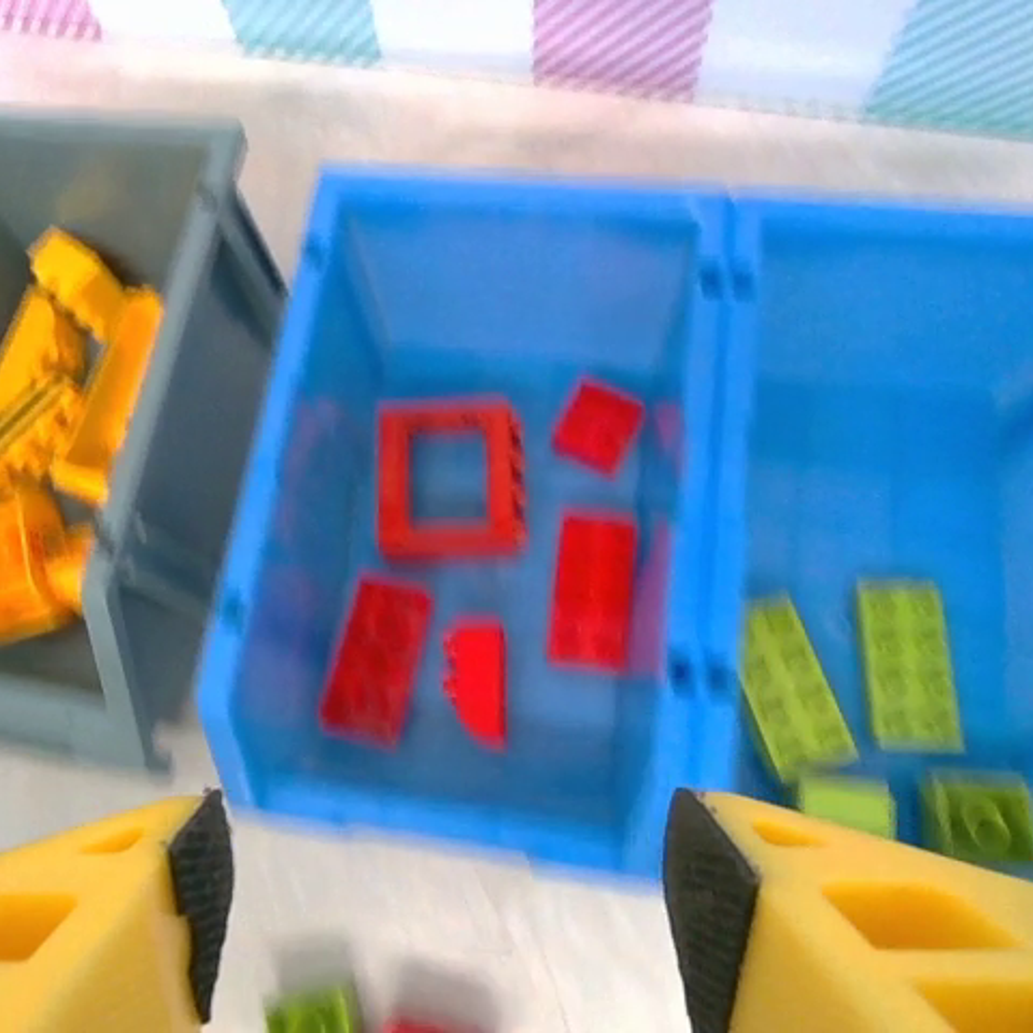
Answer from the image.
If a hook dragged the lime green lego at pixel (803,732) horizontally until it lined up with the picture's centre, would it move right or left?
left
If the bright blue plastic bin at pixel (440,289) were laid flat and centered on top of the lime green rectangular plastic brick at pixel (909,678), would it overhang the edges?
yes
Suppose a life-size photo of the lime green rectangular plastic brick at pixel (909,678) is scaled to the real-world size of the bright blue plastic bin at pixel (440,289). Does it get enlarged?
yes
